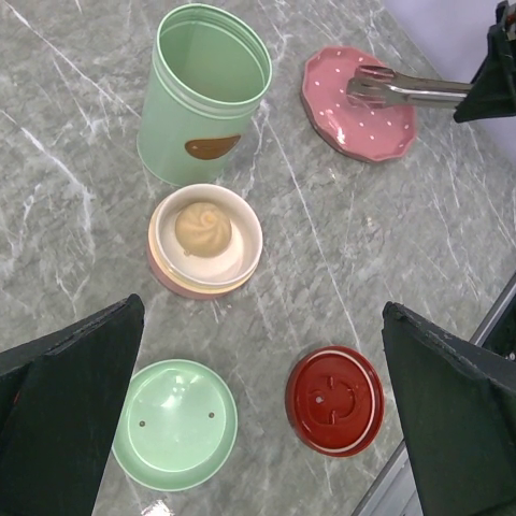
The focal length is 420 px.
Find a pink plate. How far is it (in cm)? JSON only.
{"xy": [363, 133], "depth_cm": 61.4}
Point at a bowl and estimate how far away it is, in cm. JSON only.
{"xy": [175, 435], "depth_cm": 39.3}
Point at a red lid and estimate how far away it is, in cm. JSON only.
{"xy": [335, 398], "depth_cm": 47.3}
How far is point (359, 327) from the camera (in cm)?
52.1
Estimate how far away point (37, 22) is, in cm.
47.7
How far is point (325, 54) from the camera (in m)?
0.623
